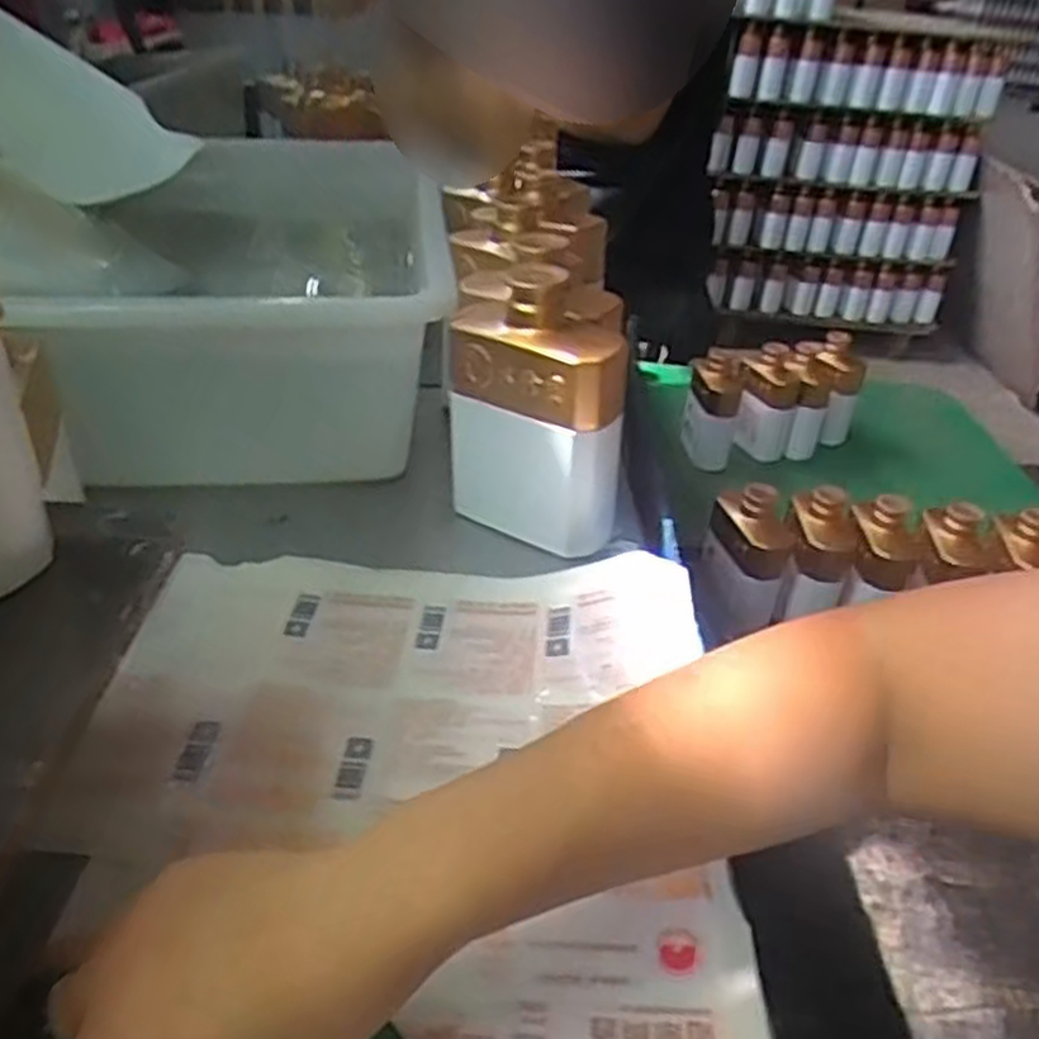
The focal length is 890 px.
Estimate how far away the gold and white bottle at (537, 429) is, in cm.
56.0
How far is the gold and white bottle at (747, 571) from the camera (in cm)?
101.5
